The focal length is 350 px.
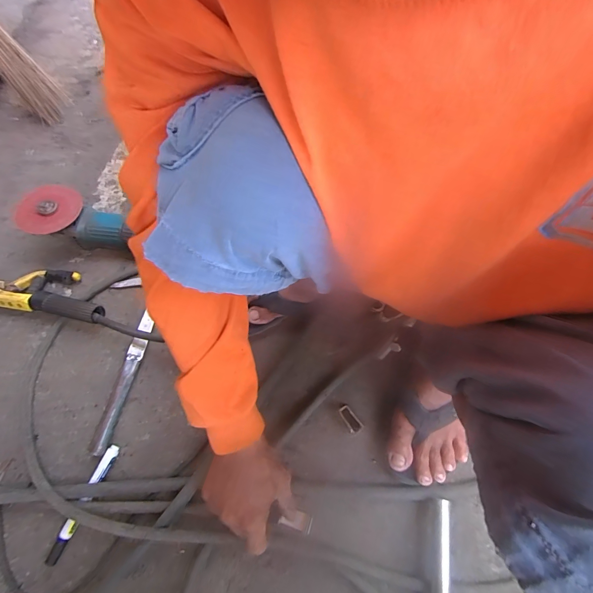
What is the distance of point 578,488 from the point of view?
12.1 centimetres

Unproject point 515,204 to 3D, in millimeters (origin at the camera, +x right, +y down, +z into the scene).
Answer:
(97, -41, 153)

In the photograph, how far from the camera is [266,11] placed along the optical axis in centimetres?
14.6

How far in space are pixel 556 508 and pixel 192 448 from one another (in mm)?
463

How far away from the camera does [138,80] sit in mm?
216

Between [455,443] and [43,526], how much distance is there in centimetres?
55.0

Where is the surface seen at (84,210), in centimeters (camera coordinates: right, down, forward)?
(-35.4, -14.3, 57.8)

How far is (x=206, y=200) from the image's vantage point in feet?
0.582

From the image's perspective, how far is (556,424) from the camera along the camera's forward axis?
0.135 meters

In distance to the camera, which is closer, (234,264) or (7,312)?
(234,264)

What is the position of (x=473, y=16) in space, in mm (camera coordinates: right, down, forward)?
(56, -89, 110)

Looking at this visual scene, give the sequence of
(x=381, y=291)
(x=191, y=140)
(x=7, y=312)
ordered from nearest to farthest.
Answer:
(x=191, y=140), (x=381, y=291), (x=7, y=312)

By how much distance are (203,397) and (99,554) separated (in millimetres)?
287

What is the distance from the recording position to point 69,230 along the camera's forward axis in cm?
56.4

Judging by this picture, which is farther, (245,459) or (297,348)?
(297,348)

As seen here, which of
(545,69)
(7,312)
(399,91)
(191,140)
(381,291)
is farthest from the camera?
(7,312)

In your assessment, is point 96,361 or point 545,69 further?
point 96,361

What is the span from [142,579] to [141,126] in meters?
0.509

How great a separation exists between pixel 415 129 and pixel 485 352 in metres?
0.142

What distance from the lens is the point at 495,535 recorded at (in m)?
0.142

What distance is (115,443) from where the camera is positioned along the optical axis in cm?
48.1

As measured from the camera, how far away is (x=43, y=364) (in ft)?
1.754

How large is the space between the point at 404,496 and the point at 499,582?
0.141 m
